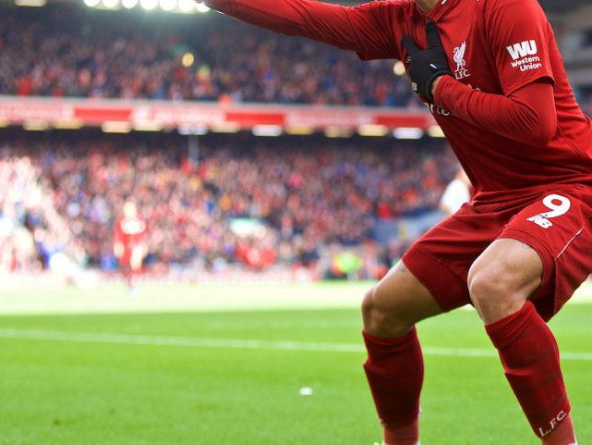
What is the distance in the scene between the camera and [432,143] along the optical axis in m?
53.2

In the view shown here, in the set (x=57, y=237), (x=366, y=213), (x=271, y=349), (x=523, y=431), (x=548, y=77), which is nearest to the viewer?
(x=548, y=77)

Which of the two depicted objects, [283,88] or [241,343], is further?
[283,88]

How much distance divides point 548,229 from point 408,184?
4593cm

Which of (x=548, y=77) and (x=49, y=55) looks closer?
(x=548, y=77)

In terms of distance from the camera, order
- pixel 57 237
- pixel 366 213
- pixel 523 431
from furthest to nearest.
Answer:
1. pixel 366 213
2. pixel 57 237
3. pixel 523 431

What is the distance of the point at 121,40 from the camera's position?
157ft

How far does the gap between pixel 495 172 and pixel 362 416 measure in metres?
3.00

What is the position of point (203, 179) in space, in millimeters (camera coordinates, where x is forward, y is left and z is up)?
(46250, 3505, 1615)

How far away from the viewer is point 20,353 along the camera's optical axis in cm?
1228

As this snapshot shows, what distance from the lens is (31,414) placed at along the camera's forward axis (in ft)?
24.9

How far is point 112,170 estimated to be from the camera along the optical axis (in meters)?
44.4

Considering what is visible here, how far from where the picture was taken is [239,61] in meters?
49.3

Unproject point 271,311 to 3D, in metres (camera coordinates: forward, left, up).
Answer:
(20.84, 0.42, -1.51)

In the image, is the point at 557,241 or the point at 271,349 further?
the point at 271,349

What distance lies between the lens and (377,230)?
47455 millimetres

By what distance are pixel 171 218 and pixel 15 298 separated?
52.1 ft

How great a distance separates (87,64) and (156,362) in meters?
36.2

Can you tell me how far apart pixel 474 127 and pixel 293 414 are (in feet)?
11.1

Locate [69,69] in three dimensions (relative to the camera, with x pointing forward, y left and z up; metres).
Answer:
(45.43, 8.44, 5.69)

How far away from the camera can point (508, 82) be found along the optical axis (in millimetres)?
4355

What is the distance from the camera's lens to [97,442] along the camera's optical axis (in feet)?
21.1

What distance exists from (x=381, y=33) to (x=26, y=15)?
4385 centimetres
